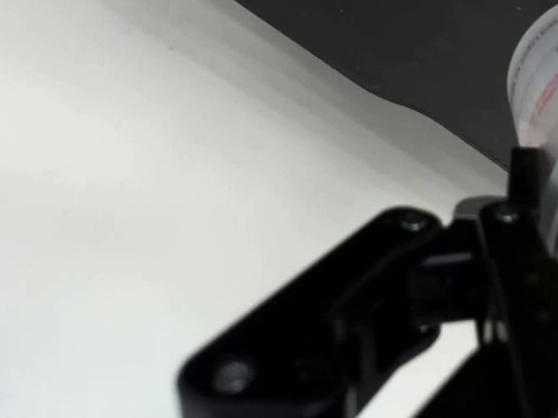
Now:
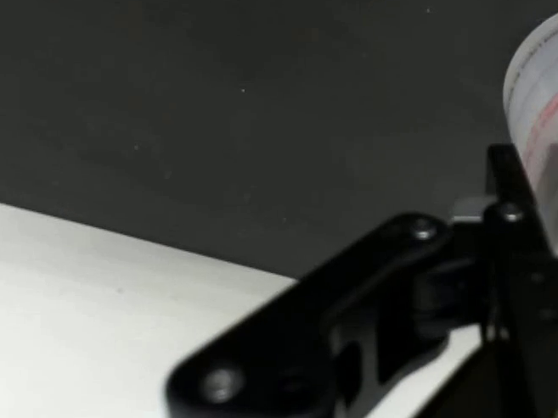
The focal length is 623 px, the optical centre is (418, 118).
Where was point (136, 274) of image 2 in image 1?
[189, 39]
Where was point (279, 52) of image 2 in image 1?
out of view
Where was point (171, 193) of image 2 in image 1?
out of view
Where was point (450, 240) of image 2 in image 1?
on the gripper
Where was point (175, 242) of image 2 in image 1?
[250, 4]
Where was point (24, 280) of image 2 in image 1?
[100, 13]
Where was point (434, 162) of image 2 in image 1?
out of view
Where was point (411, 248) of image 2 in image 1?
on the gripper
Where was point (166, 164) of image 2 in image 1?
out of view
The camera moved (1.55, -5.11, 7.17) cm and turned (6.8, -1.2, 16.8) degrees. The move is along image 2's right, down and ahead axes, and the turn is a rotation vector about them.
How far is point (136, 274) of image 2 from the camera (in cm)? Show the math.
In image 1: (189, 39)
Lens distortion: small
Corrected for the turn = (189, 39) rotated by (-6.8, 1.2, -16.8) degrees = (202, 179)
Parallax in y = 179 − 274 = -95 px
Pixels from centre = 179 − 118 = 61 px
Depth = (focal length × move down − pixels from centre × move ahead) ÷ parallax = (623 × (-5.11) − 61 × 7.17) ÷ (-95) = (-3183.53 − 437.37) ÷ (-95) = -3620.9 ÷ (-95) = 38.1 cm
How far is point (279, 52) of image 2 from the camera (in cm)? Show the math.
In image 1: out of view, so can't triangulate
Depth ≈ 23.0 cm
